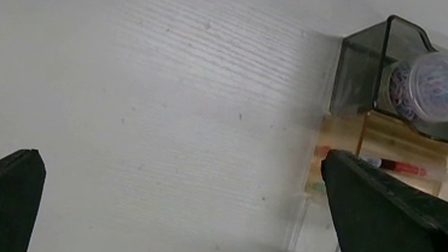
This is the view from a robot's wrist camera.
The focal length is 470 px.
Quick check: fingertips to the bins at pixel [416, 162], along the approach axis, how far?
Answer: about 16.1 centimeters
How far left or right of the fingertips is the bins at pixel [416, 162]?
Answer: right by 21.2 centimeters
